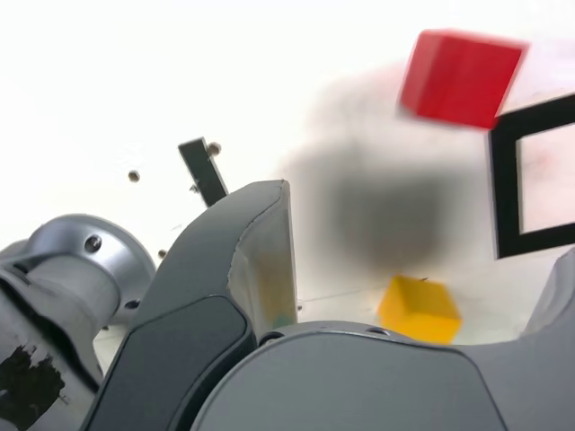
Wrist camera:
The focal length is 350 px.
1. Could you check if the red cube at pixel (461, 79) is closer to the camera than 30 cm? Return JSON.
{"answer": true}
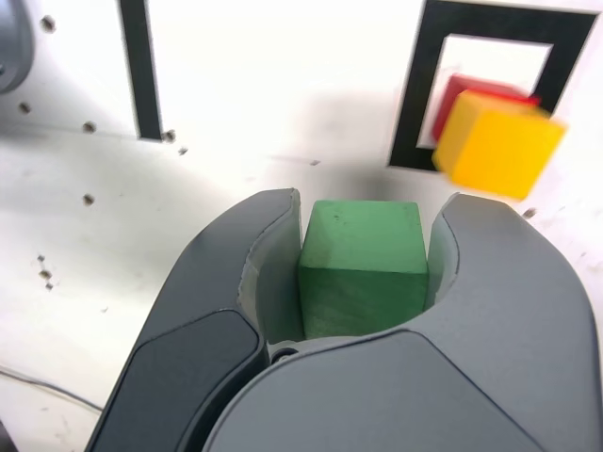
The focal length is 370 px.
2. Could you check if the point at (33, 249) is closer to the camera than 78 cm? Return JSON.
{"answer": true}
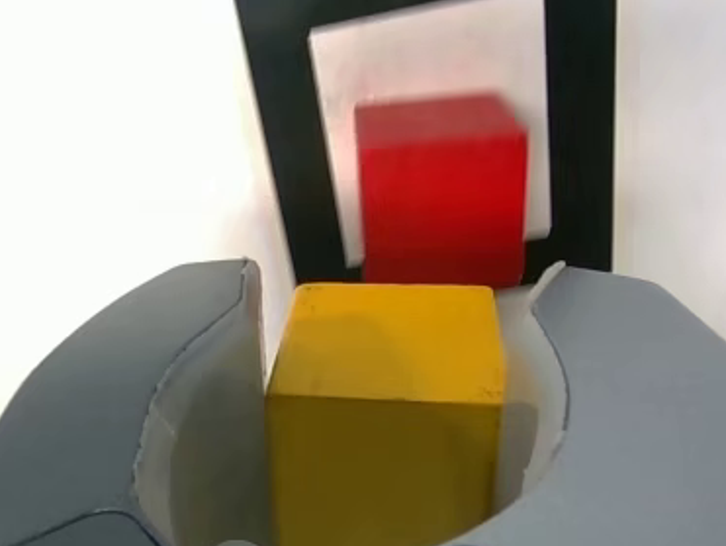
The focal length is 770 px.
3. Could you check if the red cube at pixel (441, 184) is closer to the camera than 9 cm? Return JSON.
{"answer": false}
